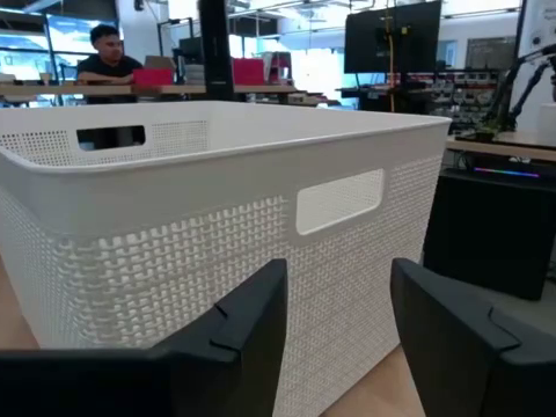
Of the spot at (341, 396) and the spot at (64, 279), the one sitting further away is the spot at (341, 396).
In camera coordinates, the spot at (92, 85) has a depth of 93.3 inches.
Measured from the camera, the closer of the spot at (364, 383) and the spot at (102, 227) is the spot at (102, 227).
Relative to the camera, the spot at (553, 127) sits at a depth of 53.4 inches.
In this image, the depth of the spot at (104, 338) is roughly 5.9 inches.
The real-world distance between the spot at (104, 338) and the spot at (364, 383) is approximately 9.6 inches.
